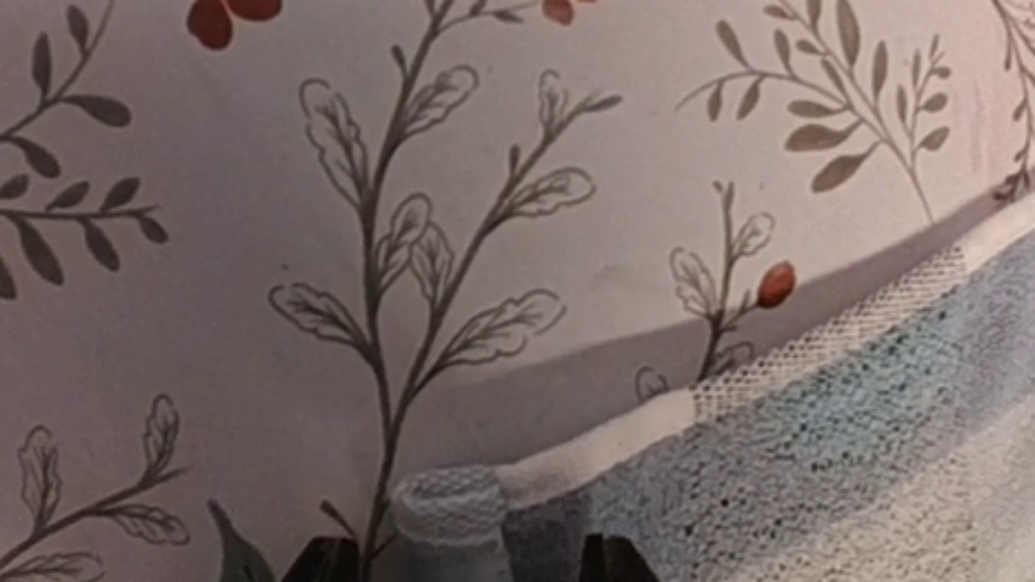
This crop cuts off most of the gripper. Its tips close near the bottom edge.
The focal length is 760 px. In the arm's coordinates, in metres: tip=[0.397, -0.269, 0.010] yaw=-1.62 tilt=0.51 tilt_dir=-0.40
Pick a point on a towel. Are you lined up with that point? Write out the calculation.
Towel: at (911, 520)
Spot straight below the gripper: (468, 564)
Error right in the picture ≈ 0.080 m
Error up in the picture ≈ -0.007 m (measured parallel to the ground, though from here the point appears above the landing spot)
Picture right, in the arm's axes = (cos(yaw), sin(yaw)) = (cos(-1.62), sin(-1.62)) = (-0.049, -0.999)
Picture up, in the arm's axes = (-sin(yaw), cos(yaw)) = (0.999, -0.049)
Move = error right × picture right + error up × picture up = 0.080 × (-0.049, -0.999) + (-0.007) × (0.999, -0.049) = (-0.011, -0.080) m
Goal = tip + move = (0.397, -0.269) + (-0.011, -0.080) = (0.386, -0.349) m
Distance to move = √((-0.011)² + (-0.080)²) = 0.081 m
Lined up (within 0.02 m)? 0.081 ≥ 0.02, so no
